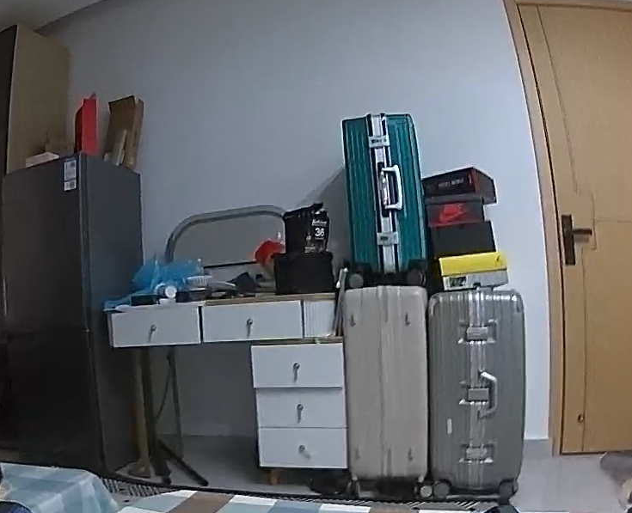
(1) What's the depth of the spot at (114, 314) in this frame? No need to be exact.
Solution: ~2.3 m
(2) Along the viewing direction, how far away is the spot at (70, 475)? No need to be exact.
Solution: ~1.1 m
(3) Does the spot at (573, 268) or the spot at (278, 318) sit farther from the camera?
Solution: the spot at (573, 268)
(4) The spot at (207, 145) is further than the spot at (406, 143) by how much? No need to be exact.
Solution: ~0.8 m
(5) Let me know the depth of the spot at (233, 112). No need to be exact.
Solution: ~2.9 m
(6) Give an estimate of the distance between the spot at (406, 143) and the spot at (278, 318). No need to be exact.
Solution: ~0.9 m
